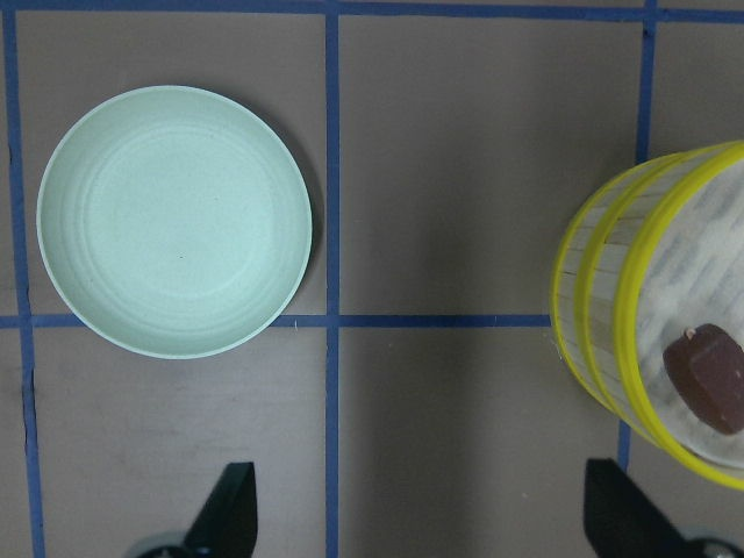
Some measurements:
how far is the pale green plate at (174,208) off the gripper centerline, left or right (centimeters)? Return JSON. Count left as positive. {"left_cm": 16.8}
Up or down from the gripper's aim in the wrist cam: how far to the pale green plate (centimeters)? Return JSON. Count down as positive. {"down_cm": -8.6}
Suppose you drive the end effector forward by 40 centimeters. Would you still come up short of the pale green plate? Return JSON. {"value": false}
